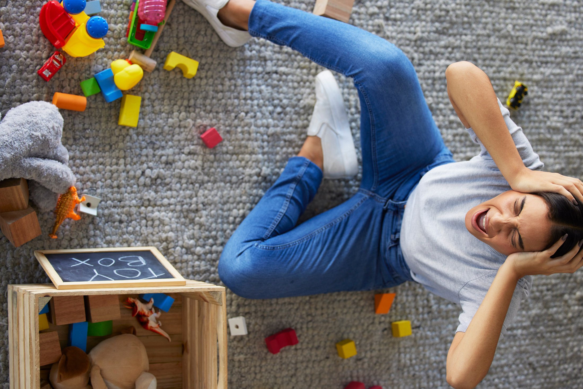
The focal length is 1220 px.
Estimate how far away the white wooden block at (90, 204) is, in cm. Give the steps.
Endpoints: (78, 208), (96, 213)
True size ~ 4.3 cm
Apparent size = sqrt((96 - 78)**2 + (213 - 208)**2) = 19 px
Distance from the camera = focal length * true size / apparent size = 1220 * 4.3 / 19 = 276.1 cm
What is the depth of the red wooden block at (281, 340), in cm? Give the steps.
Endpoints: (267, 347), (296, 334)
True size ~ 7.5 cm
Apparent size = sqrt((296 - 267)**2 + (347 - 334)**2) = 32 px
Distance from the camera = focal length * true size / apparent size = 1220 * 7.5 / 32 = 285.9 cm
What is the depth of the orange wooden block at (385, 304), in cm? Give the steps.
Endpoints: (374, 295), (395, 295)
True size ~ 5.0 cm
Apparent size = 395 - 374 = 21 px
Distance from the camera = focal length * true size / apparent size = 1220 * 5.0 / 21 = 290.5 cm
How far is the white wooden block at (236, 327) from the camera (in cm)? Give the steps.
Endpoints: (235, 317), (239, 335)
True size ~ 4.4 cm
Apparent size = sqrt((239 - 235)**2 + (335 - 317)**2) = 18 px
Distance from the camera = focal length * true size / apparent size = 1220 * 4.4 / 18 = 298.2 cm
